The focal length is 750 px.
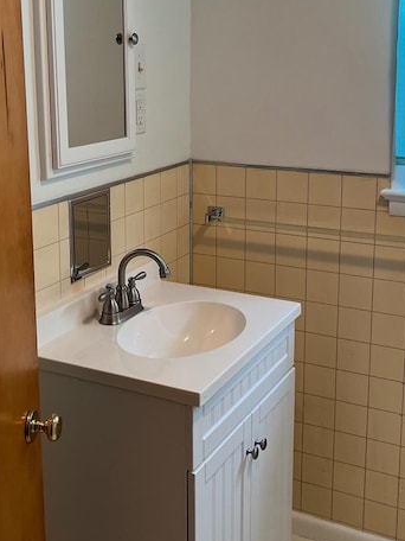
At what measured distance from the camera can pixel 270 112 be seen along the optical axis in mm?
2375

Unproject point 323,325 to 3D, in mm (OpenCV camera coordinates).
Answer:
(392, 174, 2472)

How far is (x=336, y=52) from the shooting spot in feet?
7.33

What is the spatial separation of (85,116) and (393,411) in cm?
133

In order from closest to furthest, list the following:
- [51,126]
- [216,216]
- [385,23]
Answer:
[51,126] → [385,23] → [216,216]

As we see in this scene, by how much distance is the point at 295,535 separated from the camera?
2.70 metres

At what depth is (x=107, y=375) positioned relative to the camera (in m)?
1.75

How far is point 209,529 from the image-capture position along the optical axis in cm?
182

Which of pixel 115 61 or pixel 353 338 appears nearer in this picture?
pixel 115 61

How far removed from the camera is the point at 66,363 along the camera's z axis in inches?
71.0

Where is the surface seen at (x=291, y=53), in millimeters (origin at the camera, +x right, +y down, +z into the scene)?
(280, -674, 2294)

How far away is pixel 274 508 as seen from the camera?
2.22 m

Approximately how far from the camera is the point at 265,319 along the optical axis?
2048 millimetres

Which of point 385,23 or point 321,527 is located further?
point 321,527

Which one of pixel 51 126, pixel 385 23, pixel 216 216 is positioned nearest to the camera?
pixel 51 126

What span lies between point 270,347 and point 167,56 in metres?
0.97

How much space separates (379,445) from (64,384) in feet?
3.74

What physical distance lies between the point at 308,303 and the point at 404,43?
871mm

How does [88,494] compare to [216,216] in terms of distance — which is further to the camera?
[216,216]

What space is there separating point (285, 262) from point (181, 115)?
0.60 metres

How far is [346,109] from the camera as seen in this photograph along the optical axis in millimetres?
2267

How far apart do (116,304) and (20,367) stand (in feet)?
2.21

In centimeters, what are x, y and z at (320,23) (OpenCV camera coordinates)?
(36, -75, 223)
